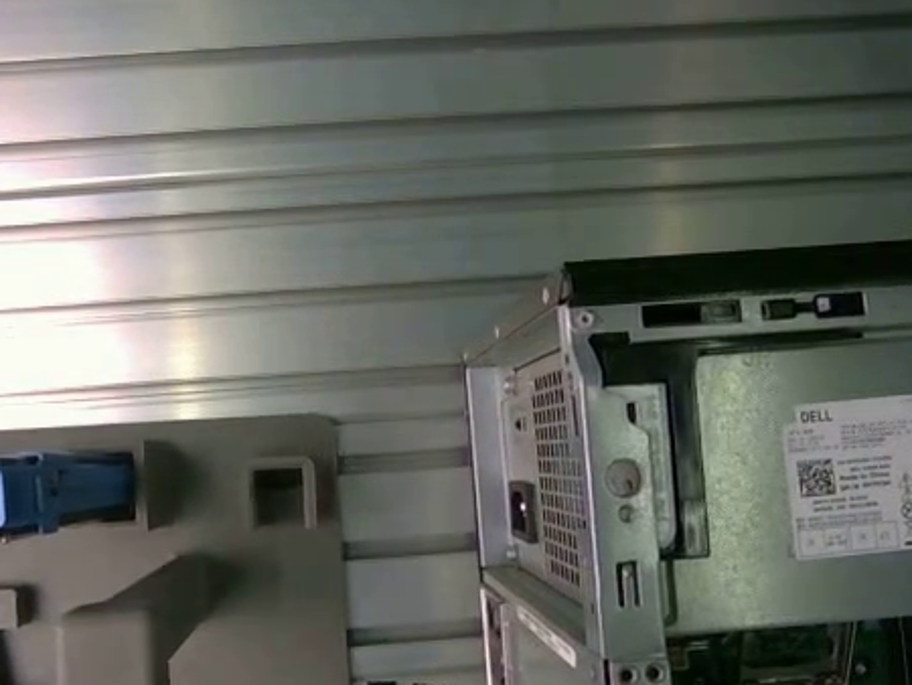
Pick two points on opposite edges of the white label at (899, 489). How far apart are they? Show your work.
Real span ≈ 4.1 cm
Edge pixels: (892, 398), (905, 548)
Span in the image = √((905 - 892)² + (548 - 398)²) = 151 px
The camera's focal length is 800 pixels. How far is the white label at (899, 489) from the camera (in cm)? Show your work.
Depth = focal length · real span / span in the image = 800 · 4.1 / 151 = 21.7 cm
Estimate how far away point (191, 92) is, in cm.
38.1
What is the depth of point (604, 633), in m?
0.20
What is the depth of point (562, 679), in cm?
23.9
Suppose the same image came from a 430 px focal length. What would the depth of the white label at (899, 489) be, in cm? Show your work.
Depth = focal length · real span / span in the image = 430 · 4.1 / 151 = 11.7 cm
